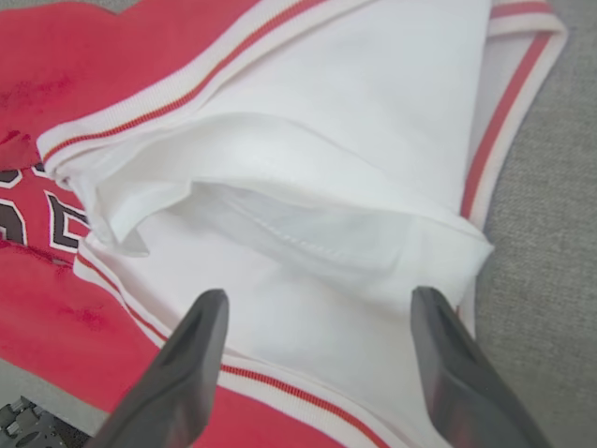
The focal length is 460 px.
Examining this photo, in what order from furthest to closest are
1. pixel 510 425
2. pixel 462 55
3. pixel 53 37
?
pixel 53 37
pixel 462 55
pixel 510 425

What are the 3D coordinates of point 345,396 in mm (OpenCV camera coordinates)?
(14, 54, 139)

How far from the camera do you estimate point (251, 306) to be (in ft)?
0.496

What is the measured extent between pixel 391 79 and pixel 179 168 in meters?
0.062

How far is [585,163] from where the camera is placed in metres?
0.116

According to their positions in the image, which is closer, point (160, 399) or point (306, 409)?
point (160, 399)

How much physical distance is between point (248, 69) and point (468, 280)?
85 millimetres

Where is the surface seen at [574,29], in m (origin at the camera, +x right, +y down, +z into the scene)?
(0.070, -0.049, 0.118)

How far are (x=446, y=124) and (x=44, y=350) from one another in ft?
0.661

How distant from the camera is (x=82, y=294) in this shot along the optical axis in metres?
0.190

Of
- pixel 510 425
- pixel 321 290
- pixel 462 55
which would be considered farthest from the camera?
pixel 321 290

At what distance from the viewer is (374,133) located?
0.404 feet

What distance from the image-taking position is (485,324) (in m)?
0.126

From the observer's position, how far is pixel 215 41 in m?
0.147

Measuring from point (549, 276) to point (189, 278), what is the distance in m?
0.113

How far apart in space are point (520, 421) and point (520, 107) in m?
0.084

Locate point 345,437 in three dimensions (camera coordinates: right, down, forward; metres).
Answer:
(0.014, 0.066, 0.138)

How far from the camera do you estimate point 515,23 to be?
118 mm

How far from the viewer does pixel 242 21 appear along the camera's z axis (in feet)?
0.462

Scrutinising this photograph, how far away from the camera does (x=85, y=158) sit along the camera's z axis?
0.153 meters

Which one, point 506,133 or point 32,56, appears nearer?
point 506,133

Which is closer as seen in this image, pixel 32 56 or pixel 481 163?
pixel 481 163

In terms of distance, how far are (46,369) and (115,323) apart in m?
0.069
